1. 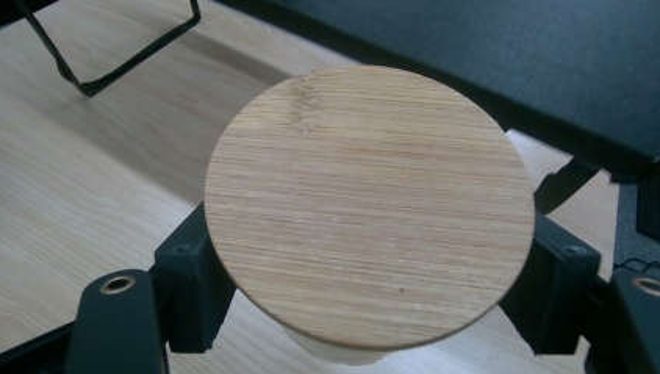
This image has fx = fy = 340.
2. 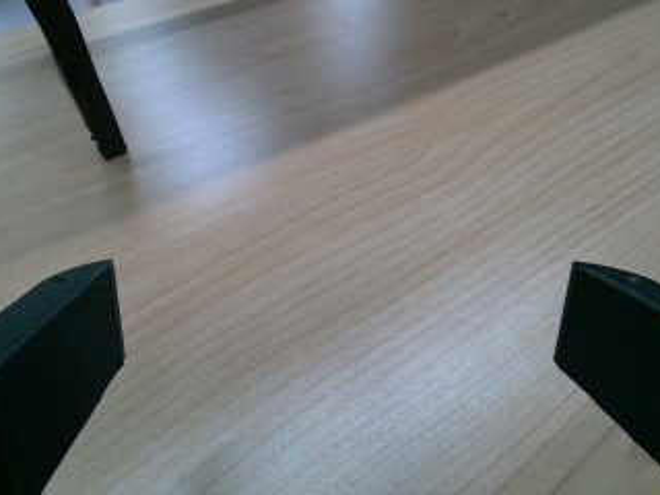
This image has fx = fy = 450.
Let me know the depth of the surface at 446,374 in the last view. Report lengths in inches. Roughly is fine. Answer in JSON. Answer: {"answer_in": 7}
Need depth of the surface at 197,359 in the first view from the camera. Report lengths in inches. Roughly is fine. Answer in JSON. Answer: {"answer_in": 11}
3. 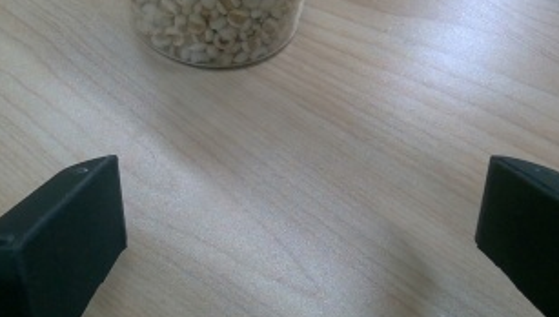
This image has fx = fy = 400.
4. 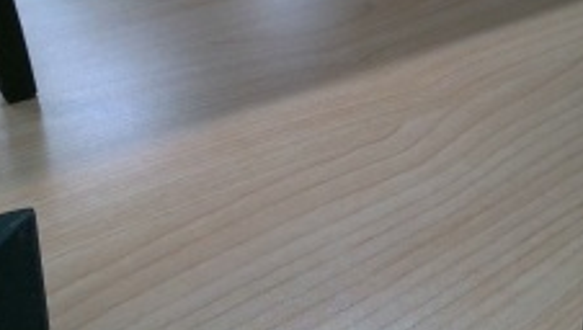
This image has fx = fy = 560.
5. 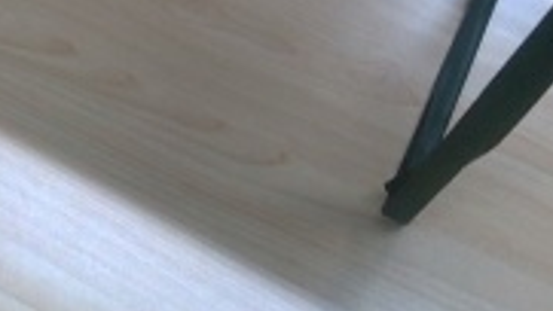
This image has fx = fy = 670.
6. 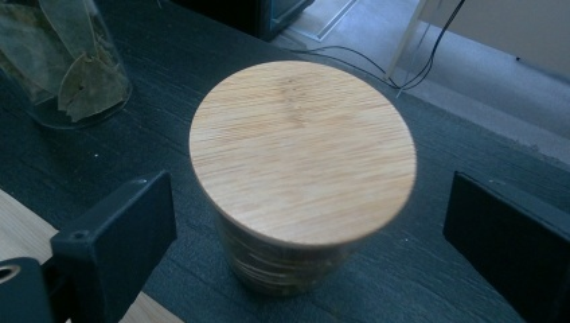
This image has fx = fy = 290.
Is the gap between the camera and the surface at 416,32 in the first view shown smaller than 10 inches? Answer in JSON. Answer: {"answer": true}
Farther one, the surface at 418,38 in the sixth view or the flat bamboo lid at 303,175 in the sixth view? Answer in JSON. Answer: {"answer": "surface at 418,38 in the sixth view"}
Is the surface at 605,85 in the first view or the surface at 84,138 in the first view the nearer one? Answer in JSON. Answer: {"answer": "surface at 605,85 in the first view"}
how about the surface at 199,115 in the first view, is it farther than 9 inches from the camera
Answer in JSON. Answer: {"answer": true}
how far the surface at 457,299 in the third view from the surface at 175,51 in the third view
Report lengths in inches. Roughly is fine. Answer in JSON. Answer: {"answer_in": 5}
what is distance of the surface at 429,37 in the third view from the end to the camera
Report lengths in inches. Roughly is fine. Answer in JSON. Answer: {"answer_in": 15}
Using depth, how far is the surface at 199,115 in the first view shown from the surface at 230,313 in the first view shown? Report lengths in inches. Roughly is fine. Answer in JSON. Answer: {"answer_in": 9}
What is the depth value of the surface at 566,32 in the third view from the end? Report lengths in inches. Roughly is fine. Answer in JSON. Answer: {"answer_in": 15}
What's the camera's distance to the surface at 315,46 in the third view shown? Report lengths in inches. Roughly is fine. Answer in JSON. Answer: {"answer_in": 6}
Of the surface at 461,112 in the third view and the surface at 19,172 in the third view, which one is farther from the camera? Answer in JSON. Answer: {"answer": "surface at 461,112 in the third view"}
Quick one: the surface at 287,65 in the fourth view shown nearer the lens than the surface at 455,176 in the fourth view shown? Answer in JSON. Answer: {"answer": false}
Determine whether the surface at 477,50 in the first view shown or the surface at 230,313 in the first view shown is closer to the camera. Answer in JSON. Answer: {"answer": "surface at 477,50 in the first view shown"}
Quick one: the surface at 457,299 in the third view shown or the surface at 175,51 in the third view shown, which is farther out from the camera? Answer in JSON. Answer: {"answer": "surface at 175,51 in the third view shown"}
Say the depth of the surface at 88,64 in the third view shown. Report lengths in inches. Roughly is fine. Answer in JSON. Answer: {"answer_in": 5}
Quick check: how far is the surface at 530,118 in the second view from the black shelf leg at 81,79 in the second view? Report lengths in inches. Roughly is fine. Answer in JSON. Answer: {"answer_in": 11}
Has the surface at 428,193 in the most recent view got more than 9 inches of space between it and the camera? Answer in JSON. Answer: {"answer": false}
